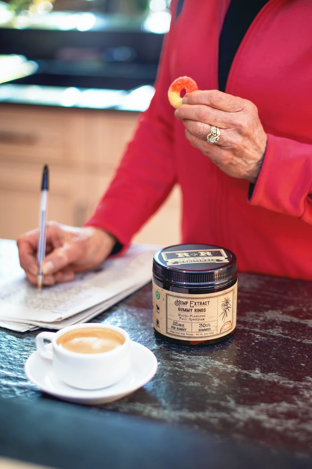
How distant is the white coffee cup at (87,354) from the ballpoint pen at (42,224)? 32.1 centimeters
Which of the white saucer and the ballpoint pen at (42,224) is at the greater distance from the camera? the ballpoint pen
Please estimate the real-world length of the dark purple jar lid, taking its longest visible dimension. 8.5 centimeters
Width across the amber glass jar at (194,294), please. 8.4 centimeters
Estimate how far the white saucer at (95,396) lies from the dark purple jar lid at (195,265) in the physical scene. 18.4 centimeters
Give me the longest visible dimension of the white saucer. 11.5 centimeters
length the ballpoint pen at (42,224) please 15.6 centimeters
